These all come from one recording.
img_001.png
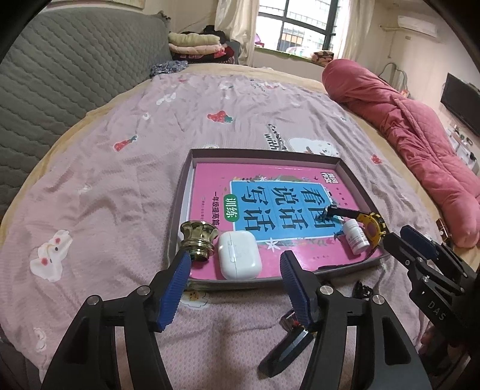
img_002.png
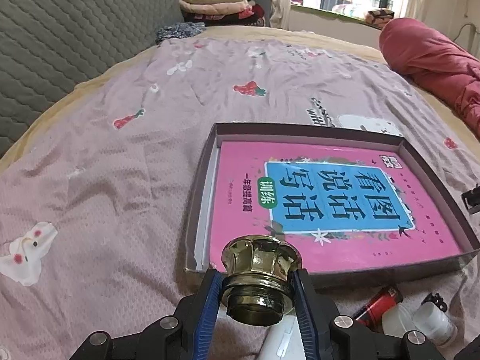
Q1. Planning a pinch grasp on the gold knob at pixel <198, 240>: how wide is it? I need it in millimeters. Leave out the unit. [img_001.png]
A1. 32

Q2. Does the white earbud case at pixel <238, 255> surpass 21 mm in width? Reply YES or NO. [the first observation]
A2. YES

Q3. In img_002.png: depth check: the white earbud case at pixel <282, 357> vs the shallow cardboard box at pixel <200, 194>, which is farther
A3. shallow cardboard box

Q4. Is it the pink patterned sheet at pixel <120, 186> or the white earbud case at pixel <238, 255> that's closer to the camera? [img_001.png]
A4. white earbud case

